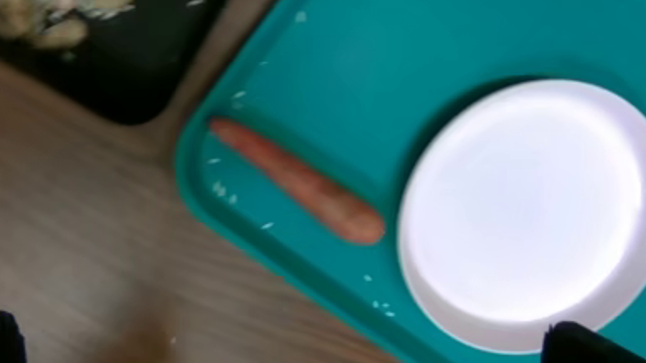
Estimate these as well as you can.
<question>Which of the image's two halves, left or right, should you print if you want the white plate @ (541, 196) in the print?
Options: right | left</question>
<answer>right</answer>
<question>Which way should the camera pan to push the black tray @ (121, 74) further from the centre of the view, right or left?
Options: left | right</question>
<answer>right</answer>
